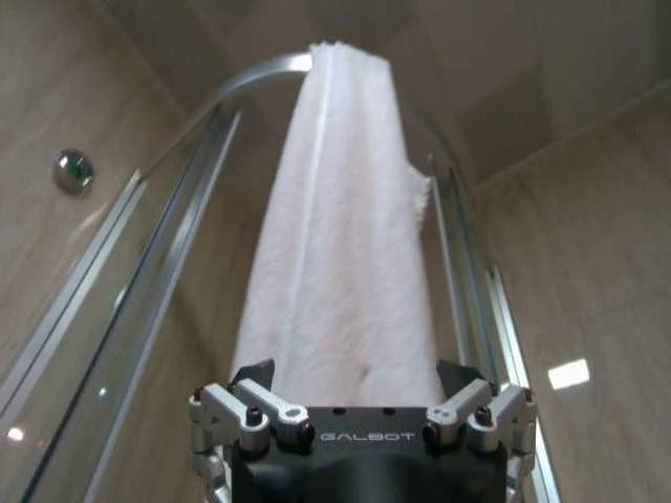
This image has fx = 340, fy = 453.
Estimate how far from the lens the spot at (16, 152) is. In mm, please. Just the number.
813
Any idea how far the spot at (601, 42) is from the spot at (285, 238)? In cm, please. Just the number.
122.1
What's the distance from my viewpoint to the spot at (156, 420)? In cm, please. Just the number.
92.3
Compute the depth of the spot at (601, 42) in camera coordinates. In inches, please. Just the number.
42.9
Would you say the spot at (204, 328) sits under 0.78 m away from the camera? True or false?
False
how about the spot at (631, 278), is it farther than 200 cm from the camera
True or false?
False
